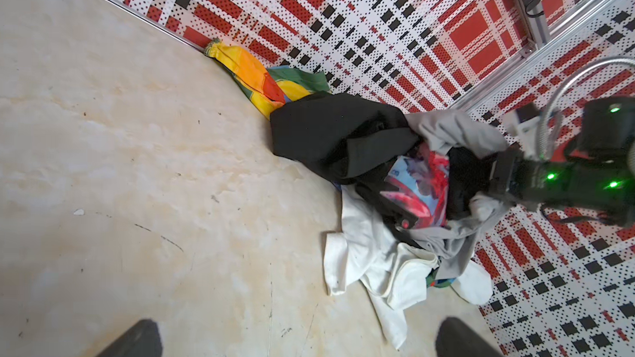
Comparing the black garment at [468, 169] and the cloth at [365, 256], the object at the greater distance from the gripper's fingertips is the black garment.
The vertical direction in the picture that takes the cloth at [365, 256] to the light grey garment at [448, 129] is up.
Compared with the light grey garment at [448, 129], the jaws are further to the left in the image.
